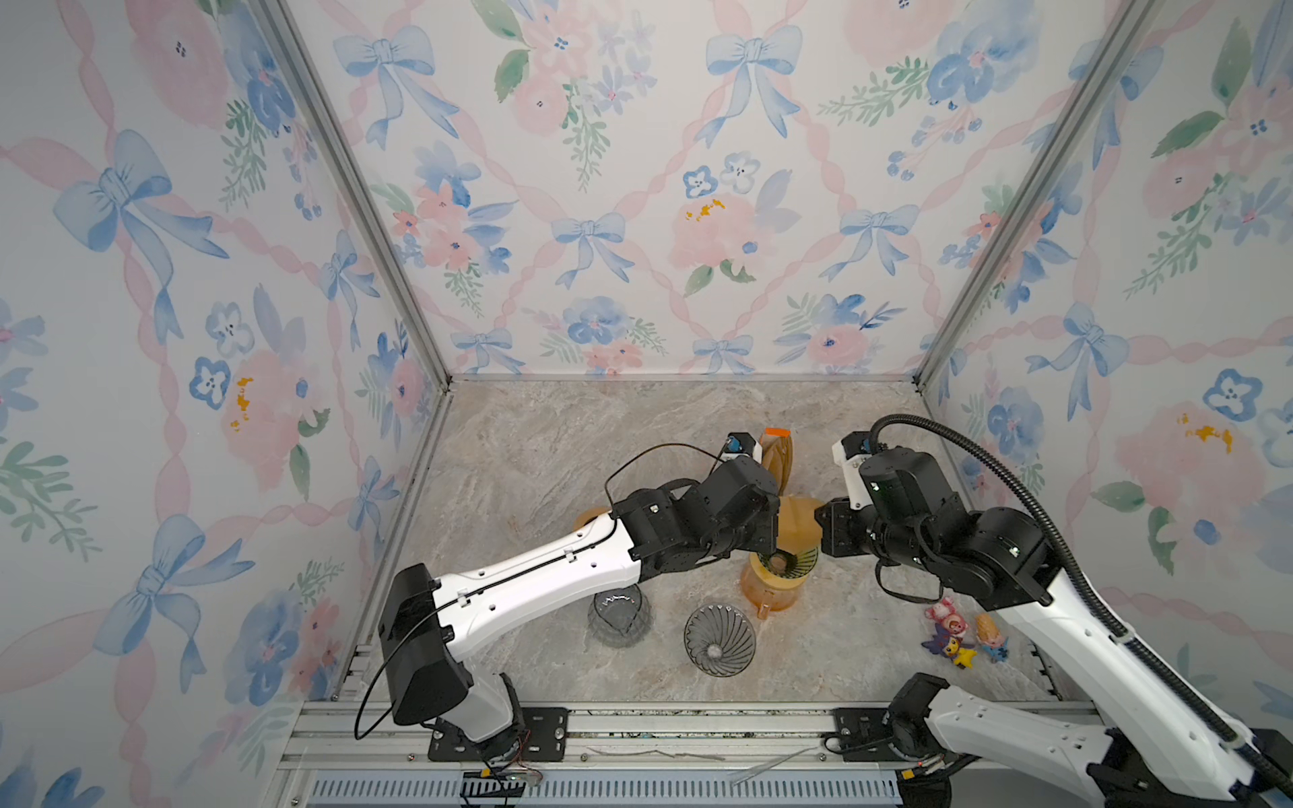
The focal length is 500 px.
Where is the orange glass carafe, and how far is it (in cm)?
(767, 592), 83.4 cm
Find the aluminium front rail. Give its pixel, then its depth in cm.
(599, 755), 74.3 cm
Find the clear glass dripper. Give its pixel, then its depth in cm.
(722, 642), 82.3 cm
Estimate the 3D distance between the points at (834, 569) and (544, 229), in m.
0.860
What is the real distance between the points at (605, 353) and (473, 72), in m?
0.601
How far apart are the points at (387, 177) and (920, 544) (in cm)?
102.3
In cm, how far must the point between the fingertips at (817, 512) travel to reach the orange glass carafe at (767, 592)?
20.8
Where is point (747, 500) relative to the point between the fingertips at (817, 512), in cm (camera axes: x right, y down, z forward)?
-13.2, -4.2, -18.2
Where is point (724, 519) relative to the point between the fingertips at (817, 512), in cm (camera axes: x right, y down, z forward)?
-15.3, -2.1, -17.0
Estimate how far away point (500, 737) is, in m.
0.643
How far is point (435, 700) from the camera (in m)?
0.438
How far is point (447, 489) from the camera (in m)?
1.041
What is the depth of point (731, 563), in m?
0.942
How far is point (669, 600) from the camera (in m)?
0.895
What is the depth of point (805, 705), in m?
0.792
